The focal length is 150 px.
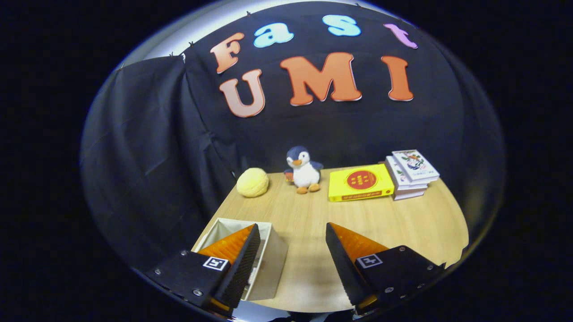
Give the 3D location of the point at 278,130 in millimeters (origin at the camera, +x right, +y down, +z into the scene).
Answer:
(-72, -234, 805)

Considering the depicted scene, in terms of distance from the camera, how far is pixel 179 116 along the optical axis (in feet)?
2.36

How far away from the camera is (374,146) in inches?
27.10

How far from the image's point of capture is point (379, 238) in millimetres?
346

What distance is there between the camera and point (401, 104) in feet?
1.62

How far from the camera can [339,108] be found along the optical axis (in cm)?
62.6

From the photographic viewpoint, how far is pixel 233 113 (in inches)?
31.74

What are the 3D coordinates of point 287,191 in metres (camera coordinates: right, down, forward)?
(-0.015, 0.129, 0.667)

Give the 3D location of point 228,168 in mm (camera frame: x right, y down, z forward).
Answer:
(-491, 14, 1075)

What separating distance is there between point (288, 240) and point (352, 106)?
2.303 feet

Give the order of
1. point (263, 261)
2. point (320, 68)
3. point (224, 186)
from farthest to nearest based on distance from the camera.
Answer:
point (224, 186) > point (320, 68) > point (263, 261)

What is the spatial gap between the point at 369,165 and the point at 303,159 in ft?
1.43

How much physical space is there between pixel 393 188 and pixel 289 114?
62.3cm

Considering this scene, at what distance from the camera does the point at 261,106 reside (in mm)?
730

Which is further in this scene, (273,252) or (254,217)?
(254,217)

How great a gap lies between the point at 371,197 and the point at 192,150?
108.1 cm

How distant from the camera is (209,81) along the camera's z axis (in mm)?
674

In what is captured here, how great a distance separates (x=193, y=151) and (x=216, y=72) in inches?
24.57

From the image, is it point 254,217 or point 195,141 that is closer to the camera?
point 254,217

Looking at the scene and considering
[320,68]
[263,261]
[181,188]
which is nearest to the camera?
[263,261]

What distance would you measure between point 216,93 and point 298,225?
3.114ft

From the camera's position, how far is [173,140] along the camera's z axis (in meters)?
0.71

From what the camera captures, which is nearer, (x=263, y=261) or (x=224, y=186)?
(x=263, y=261)
